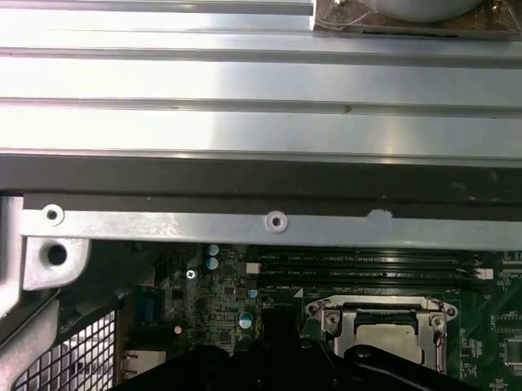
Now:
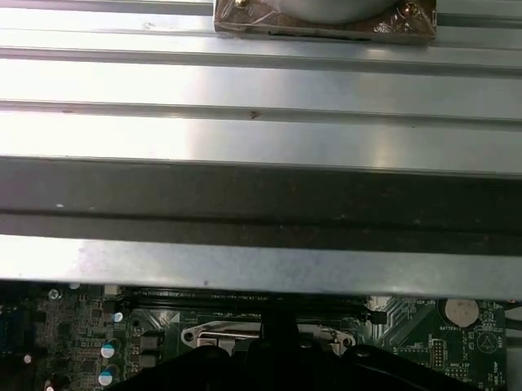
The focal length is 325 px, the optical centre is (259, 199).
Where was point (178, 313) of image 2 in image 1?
[301, 288]
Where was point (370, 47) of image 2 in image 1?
[456, 43]
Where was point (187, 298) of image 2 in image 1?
[309, 275]
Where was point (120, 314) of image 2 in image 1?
[254, 291]
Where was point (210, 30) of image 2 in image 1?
[306, 29]
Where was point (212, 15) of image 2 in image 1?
[312, 15]
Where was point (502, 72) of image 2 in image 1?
out of view
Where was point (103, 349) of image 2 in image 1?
[241, 321]
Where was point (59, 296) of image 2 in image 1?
[195, 275]
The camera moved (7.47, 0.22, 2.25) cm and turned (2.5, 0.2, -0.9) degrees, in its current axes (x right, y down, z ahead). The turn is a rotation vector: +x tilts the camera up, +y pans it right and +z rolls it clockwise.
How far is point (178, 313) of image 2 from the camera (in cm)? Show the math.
Match in image 1: (301, 288)
Lens distortion: small
With the camera's turn undone = (301, 288) rotated by (-2.5, -0.2, 0.9) degrees = (299, 304)
Disparity in x = 299 - 178 = 121 px
Pixels from centre = 299 - 259 = 40 px
Depth = (focal length * move right - pixels from centre * move ahead) / disparity = (325 * 7.47 - 40 * 2.25) / 121 = (2427.75 - 90) / 121 = 2337.75 / 121 = 19.3 cm
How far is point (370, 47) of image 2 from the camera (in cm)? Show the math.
Match in image 1: (456, 43)
Lens distortion: small
With the camera's turn undone = (456, 43) rotated by (-2.5, -0.2, 0.9) degrees = (453, 63)
Disparity in x = 453 - 370 = 83 px
Pixels from centre = 453 - 259 = 194 px
Depth = (focal length * move right - pixels from centre * move ahead) / disparity = (325 * 7.47 - 194 * 2.25) / 83 = (2427.75 - 436.5) / 83 = 1991.25 / 83 = 24.0 cm
